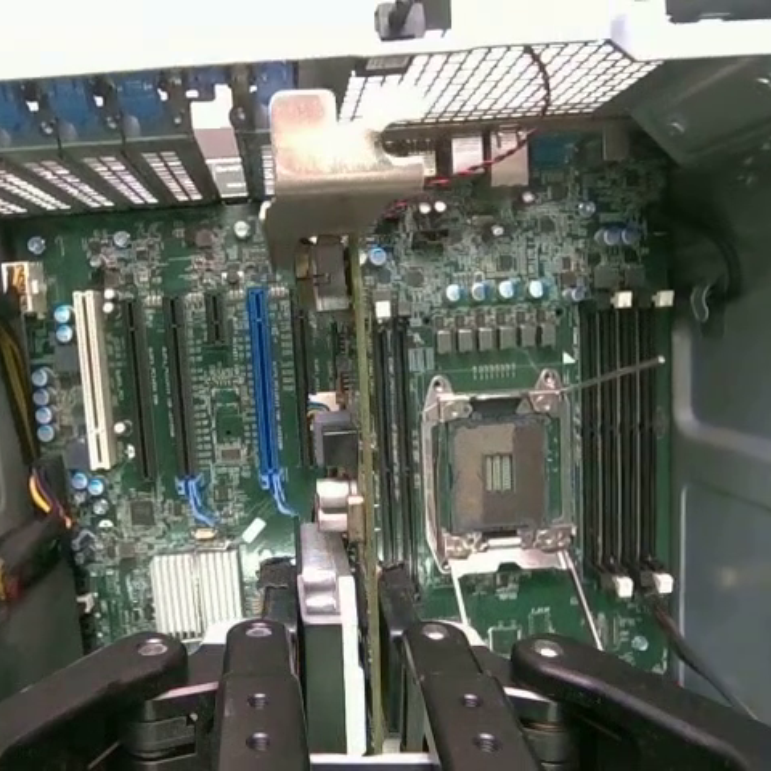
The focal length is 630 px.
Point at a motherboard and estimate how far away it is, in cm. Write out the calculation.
Location: (198, 392)
Endpoints: (33, 394), (666, 403)
Apparent size = √((666 - 33)² + (403 - 394)²) = 633 px
Physical size ≈ 31.5 cm
Depth = focal length × physical size / apparent size = 630 × 31.5 / 633 = 31.4 cm
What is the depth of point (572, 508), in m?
0.32
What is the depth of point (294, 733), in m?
0.08
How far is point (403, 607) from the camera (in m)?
0.12
